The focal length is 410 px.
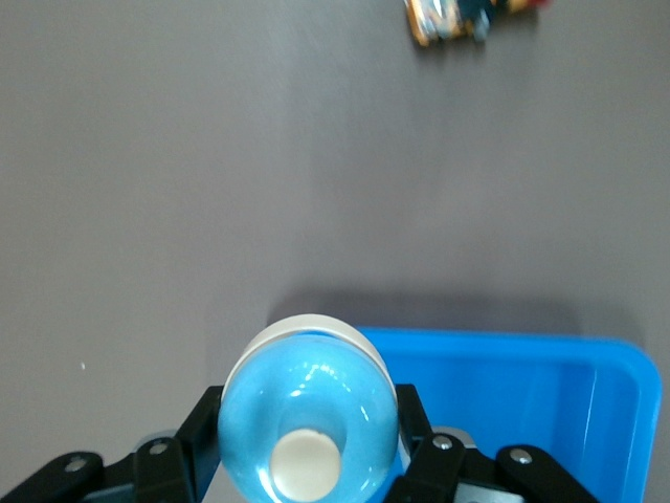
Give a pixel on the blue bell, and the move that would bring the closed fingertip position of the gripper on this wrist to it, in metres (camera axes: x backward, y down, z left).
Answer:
[309, 418], offset (0.048, -0.012, -0.003)

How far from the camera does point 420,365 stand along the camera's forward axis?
0.935 ft

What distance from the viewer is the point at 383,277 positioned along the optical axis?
28.0cm

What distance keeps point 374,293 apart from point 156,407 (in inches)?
7.42

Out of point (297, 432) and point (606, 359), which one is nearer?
point (297, 432)

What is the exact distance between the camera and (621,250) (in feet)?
0.884

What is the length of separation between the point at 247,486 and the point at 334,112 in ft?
0.708

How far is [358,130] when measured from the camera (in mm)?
263

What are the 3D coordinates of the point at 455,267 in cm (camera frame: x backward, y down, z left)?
(-27.7, 1.0, -8.1)

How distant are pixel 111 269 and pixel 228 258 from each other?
3.42 inches

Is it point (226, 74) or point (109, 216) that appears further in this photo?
point (109, 216)

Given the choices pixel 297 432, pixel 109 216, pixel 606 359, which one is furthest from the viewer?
pixel 109 216

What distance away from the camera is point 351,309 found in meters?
0.286

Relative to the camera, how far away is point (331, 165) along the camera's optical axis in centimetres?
26.8

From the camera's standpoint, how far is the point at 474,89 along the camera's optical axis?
0.836ft

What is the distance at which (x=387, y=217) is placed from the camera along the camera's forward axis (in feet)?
0.895

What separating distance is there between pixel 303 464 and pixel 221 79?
23.8cm

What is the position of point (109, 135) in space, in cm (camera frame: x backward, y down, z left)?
(-27.2, -7.9, 15.4)
